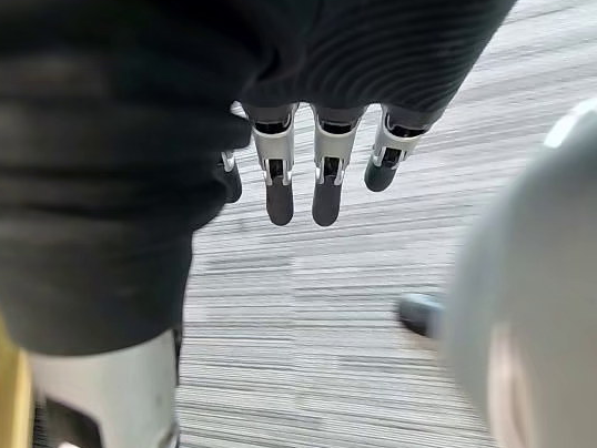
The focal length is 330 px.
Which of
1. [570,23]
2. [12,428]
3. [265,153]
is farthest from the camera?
[12,428]

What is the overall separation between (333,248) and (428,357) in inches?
9.08

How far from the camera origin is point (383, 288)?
0.55 metres

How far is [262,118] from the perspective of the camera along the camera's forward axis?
106mm

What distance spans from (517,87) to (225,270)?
59.9cm

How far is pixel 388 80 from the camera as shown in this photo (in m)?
0.07

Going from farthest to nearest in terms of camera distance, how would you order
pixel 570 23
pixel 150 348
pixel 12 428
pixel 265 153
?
pixel 12 428 > pixel 570 23 > pixel 265 153 > pixel 150 348

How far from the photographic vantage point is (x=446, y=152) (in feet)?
1.78

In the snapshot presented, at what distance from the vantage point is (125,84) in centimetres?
4.0

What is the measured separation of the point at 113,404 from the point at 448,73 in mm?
90

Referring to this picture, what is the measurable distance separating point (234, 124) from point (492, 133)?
573mm

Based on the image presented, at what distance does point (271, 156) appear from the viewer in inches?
5.36

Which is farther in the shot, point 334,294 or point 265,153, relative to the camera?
point 334,294

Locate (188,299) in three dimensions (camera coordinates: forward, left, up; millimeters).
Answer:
(715, 236, -162)

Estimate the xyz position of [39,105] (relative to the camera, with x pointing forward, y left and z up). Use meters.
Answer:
(0.038, 0.029, 0.013)

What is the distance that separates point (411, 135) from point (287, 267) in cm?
52.7

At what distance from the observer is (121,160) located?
1.73 inches

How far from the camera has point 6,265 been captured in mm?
45

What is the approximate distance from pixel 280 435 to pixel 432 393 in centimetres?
27.6

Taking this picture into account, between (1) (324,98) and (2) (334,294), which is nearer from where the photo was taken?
(1) (324,98)

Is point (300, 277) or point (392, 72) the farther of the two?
point (300, 277)

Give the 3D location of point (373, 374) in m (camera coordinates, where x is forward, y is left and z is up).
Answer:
(0.533, -0.121, -0.243)

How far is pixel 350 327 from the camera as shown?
1.844 ft
